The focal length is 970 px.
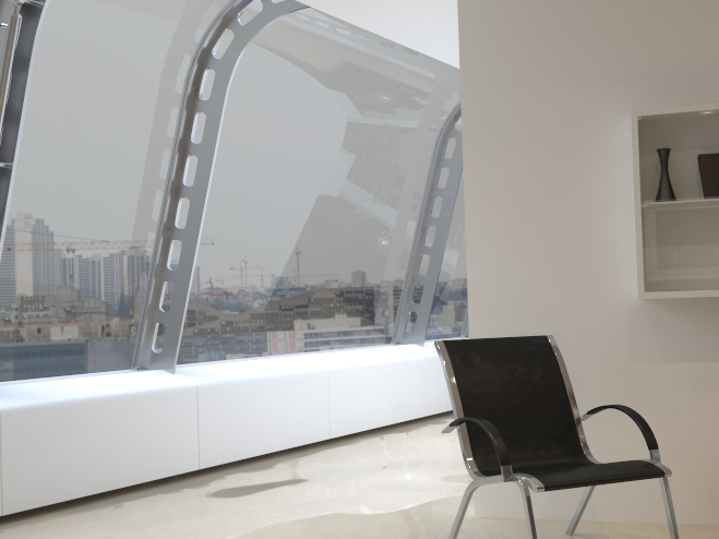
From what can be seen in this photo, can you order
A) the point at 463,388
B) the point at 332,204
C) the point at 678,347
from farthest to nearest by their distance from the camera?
the point at 332,204 → the point at 678,347 → the point at 463,388

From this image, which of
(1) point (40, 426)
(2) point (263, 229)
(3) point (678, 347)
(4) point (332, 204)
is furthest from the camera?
(4) point (332, 204)

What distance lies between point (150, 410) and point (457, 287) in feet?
16.6

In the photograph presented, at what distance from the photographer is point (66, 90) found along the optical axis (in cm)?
586

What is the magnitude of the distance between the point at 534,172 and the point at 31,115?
9.57 feet

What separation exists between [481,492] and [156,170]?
3.14 metres

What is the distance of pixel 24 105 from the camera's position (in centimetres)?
528

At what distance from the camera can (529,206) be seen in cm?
499

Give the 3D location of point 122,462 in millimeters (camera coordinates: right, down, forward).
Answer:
(-1462, 1192, 6065)

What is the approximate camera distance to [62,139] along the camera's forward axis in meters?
5.93

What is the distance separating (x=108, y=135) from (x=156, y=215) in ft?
2.35

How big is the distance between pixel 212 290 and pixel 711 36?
4.11m

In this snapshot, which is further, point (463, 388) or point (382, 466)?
point (382, 466)

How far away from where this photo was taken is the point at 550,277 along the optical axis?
4942 mm

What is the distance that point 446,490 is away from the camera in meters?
5.80

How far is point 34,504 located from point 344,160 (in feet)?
13.1

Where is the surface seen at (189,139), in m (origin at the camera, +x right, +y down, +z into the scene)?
(-1.16, -0.89, 6.70)

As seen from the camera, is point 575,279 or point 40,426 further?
point 40,426

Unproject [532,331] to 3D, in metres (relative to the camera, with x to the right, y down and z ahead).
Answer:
(0.90, 0.32, 4.97)

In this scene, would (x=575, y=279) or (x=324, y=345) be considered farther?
(x=324, y=345)

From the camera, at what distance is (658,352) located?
187 inches

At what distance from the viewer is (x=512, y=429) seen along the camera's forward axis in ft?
14.2

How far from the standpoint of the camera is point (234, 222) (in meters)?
7.37
